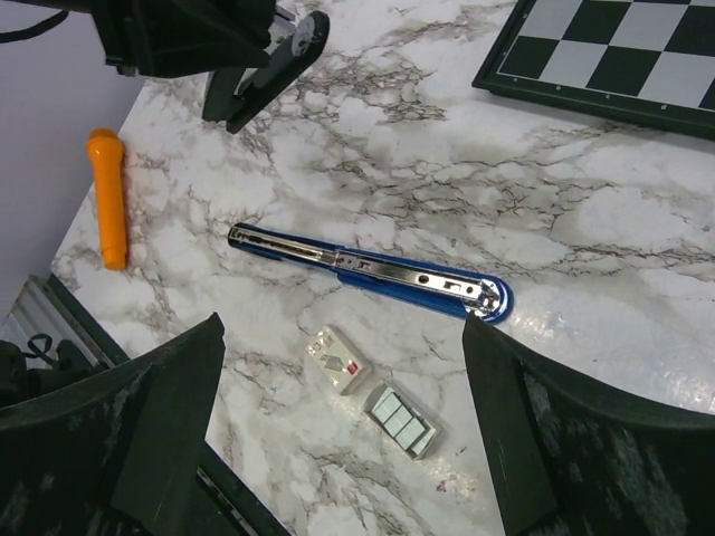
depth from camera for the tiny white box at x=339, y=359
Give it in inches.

14 in

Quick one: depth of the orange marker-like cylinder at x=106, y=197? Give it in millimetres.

603 mm

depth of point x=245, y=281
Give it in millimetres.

462 mm

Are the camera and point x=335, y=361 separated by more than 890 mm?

no

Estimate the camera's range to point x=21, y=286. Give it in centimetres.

71 cm

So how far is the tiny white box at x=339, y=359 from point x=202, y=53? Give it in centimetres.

25 cm

